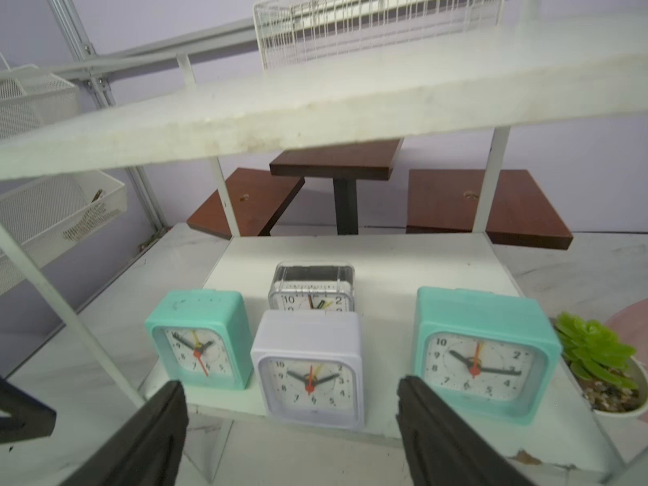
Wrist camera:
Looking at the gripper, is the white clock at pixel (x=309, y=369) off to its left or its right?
For alignment with the white clock at pixel (x=309, y=369), the direction of travel is right.
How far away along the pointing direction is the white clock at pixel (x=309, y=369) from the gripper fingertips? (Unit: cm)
Ignoring sideways offset, the white clock at pixel (x=309, y=369) is ahead of the fingertips along the gripper's axis by 4.6 cm.
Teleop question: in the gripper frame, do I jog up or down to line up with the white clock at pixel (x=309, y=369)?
To aim directly at the white clock at pixel (x=309, y=369), the end effector must shift, in its own frame, down.
